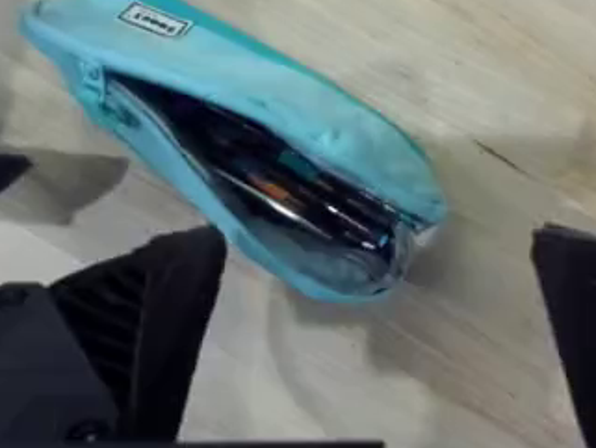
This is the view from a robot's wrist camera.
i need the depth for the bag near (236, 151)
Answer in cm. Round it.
Roughly 36 centimetres from the viewpoint.
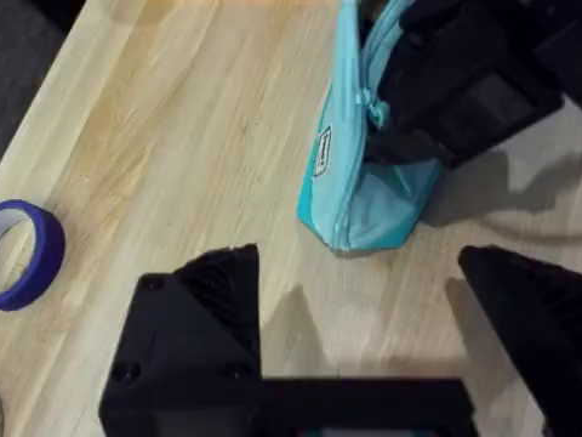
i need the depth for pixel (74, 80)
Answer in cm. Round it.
Roughly 45 centimetres from the viewpoint.
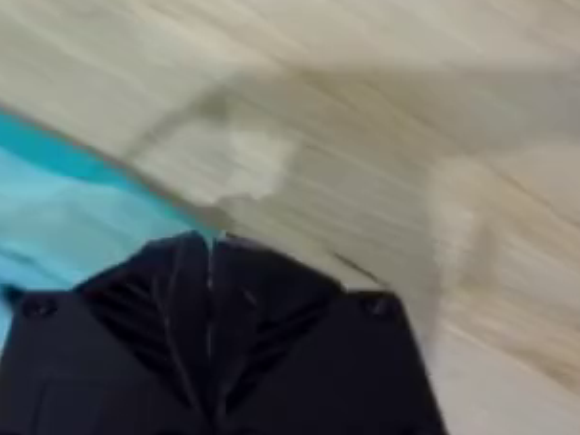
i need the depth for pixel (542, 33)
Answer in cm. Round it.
Roughly 30 centimetres from the viewpoint.
